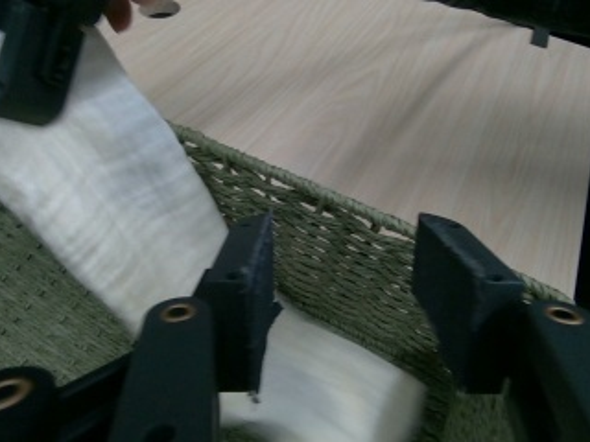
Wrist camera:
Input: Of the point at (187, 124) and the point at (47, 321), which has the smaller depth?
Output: The point at (47, 321)
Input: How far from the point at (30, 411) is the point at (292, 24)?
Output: Approx. 51.8 centimeters
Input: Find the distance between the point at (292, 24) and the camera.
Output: Approx. 49.4 centimeters
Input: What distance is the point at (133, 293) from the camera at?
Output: Approx. 18.0 centimeters
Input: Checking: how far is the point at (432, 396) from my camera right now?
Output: Approx. 24.3 centimeters
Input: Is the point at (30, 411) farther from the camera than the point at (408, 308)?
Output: No
